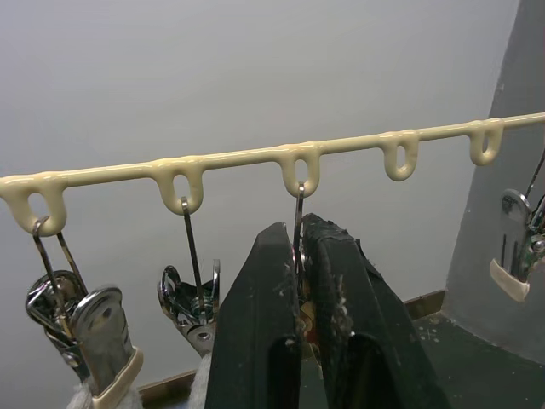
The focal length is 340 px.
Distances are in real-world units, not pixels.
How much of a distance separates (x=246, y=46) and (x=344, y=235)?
0.599 m

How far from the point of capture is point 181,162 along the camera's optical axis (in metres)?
0.119

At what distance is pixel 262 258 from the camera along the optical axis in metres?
0.076

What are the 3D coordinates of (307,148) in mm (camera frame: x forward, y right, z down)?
(118, 13, -18)

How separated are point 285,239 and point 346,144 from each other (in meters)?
0.061

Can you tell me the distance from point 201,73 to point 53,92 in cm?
24.1

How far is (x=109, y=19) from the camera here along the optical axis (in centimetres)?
52.5

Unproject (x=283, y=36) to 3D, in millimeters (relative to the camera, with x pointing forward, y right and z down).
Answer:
(619, 25, -304)

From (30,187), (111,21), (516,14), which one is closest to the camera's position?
(30,187)

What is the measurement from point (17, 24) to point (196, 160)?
56.4 centimetres

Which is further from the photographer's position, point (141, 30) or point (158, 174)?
point (141, 30)

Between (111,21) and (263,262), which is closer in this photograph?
(263,262)

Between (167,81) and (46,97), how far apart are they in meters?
0.192

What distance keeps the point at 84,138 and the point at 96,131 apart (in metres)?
0.023

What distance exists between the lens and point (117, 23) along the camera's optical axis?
53.0 cm

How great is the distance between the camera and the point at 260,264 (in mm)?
74

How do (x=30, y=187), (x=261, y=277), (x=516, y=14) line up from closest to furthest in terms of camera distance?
(x=261, y=277)
(x=30, y=187)
(x=516, y=14)

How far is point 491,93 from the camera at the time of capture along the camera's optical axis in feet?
2.724

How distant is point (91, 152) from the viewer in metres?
0.593

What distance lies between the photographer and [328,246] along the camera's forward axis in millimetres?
77

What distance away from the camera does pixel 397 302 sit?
0.065 metres

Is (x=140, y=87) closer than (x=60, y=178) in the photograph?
No

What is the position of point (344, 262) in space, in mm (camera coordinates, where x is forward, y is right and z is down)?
(73, 16, 13)
